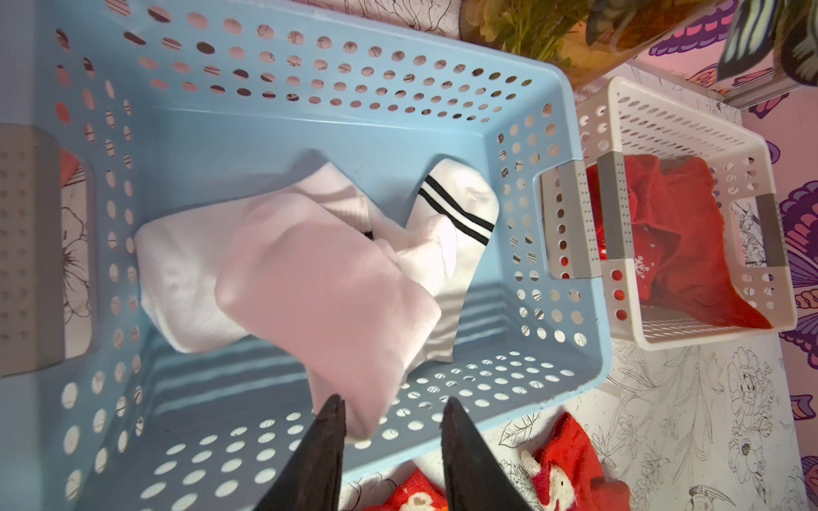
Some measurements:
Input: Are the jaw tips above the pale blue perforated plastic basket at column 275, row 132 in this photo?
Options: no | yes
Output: no
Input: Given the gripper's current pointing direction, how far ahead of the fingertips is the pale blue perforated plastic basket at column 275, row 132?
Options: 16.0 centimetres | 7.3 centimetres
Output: 16.0 centimetres
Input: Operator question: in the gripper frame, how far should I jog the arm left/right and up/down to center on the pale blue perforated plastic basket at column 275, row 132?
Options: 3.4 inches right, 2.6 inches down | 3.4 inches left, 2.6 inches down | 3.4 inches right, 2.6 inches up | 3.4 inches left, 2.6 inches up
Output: 3.4 inches left, 2.6 inches up
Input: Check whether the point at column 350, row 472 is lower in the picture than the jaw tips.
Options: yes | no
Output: yes
